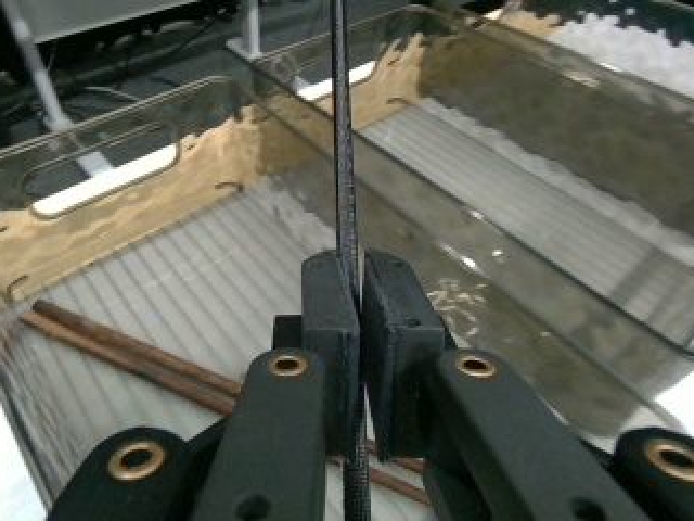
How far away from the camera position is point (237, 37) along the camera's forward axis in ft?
6.092

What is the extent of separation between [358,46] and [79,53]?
177.5 centimetres

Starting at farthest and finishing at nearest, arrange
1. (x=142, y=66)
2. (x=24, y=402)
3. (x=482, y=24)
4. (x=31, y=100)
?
1. (x=142, y=66)
2. (x=31, y=100)
3. (x=482, y=24)
4. (x=24, y=402)

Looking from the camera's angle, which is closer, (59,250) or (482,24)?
(59,250)

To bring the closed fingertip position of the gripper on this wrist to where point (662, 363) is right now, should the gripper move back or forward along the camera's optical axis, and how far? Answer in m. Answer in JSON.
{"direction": "forward", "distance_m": 0.058}

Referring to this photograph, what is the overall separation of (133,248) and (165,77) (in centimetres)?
161.8

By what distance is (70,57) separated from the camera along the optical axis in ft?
5.401

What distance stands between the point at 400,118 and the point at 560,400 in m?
0.263

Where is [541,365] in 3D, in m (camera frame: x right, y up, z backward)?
(0.071, -0.039, -0.179)

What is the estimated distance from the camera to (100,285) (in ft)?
0.816

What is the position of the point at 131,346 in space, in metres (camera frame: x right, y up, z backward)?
(-0.105, -0.042, -0.221)

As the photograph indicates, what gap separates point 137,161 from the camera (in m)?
0.259

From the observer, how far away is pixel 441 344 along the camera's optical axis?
0.261ft

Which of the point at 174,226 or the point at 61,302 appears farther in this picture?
the point at 174,226

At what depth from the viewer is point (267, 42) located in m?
1.847

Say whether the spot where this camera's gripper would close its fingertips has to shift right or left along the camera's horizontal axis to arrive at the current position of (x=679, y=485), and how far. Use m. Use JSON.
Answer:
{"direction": "right", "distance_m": 0.036}

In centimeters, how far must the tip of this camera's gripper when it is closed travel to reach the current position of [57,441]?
12.9

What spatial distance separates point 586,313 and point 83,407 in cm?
21.7

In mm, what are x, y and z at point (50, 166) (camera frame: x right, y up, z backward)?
(-146, 47, -220)

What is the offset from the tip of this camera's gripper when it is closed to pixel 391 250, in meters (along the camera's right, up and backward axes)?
(0.019, 0.012, -0.103)

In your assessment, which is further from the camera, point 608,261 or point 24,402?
point 608,261

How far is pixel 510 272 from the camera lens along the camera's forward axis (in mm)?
202

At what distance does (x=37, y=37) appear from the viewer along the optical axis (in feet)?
4.048

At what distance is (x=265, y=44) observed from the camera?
1.836 m

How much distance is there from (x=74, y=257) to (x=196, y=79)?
5.244 ft

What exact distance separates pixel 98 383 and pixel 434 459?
192 millimetres

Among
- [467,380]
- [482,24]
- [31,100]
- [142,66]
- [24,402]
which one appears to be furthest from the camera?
[142,66]
